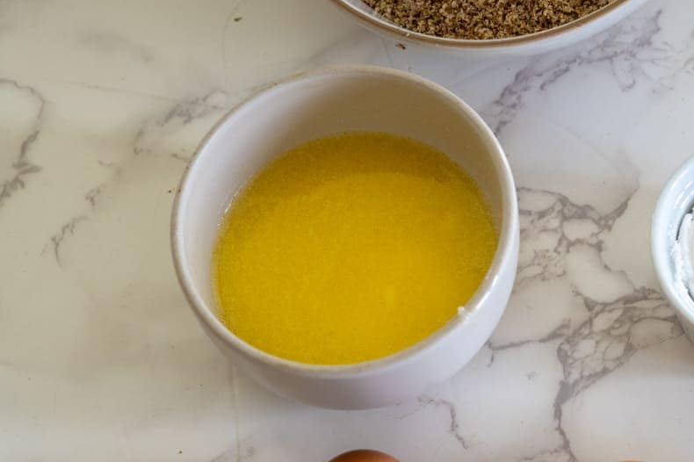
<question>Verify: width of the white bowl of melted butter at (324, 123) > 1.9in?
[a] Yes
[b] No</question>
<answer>a</answer>
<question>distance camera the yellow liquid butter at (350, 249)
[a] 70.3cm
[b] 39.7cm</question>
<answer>a</answer>
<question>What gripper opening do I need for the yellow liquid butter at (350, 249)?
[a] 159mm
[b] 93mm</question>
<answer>b</answer>
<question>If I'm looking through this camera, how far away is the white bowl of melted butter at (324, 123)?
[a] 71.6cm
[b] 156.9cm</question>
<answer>a</answer>
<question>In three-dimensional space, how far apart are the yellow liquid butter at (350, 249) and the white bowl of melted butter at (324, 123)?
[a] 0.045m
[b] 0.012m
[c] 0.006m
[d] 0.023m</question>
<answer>a</answer>
